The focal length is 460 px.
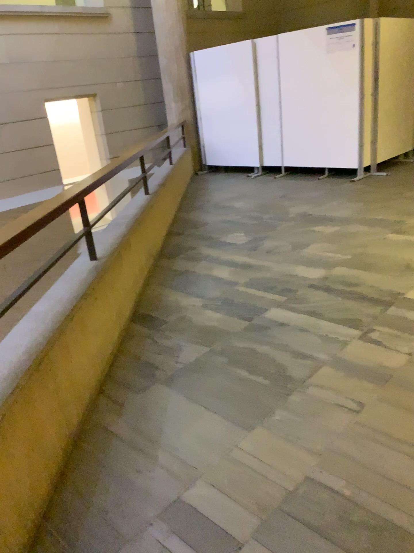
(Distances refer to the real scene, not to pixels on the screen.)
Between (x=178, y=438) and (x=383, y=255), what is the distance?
2.39 m

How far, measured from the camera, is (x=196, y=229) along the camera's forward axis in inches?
188

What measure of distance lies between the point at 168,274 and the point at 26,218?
6.20ft

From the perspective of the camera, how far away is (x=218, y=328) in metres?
2.81

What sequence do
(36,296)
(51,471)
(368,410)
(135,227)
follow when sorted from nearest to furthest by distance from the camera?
(51,471) < (368,410) < (36,296) < (135,227)

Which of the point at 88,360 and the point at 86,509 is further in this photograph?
the point at 88,360

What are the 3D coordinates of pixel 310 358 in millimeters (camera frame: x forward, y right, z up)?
(2393, 544, -458)

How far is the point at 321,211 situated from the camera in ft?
16.2

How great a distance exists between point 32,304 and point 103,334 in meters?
0.49

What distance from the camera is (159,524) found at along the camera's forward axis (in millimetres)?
1564

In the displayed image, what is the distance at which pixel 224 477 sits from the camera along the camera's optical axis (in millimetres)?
1727

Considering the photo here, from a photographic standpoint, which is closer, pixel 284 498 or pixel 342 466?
pixel 284 498

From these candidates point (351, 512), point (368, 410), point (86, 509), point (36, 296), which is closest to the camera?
point (351, 512)

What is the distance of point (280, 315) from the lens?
287cm

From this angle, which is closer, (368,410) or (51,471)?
(51,471)

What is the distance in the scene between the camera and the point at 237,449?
1.85m

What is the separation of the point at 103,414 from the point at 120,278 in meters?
1.06

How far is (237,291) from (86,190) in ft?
4.19

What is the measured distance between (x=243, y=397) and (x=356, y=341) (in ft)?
2.46

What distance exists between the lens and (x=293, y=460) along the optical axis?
177 cm

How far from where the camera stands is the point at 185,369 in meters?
2.42

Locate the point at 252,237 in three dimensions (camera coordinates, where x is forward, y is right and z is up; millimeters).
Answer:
(4371, 440, 311)

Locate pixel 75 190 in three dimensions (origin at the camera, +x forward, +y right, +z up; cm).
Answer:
(242, -69, 42)
